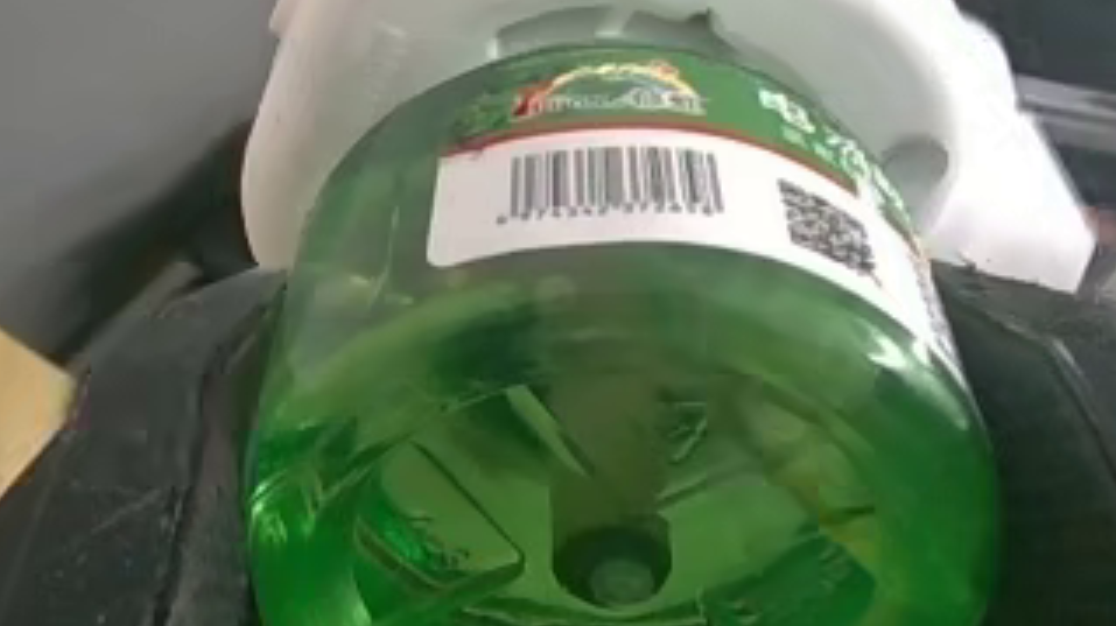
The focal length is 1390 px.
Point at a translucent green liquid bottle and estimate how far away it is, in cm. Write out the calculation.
Pixel: (627, 484)
Endpoints: (260, 419), (974, 419)
Span in pixels = 974 - 260 = 714 px
Real span ~ 3.8 cm
Depth = focal length * real span / span in pixels = 1390 * 3.8 / 714 = 7.4 cm
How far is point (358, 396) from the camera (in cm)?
7.3
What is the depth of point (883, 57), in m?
0.105
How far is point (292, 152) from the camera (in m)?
0.116
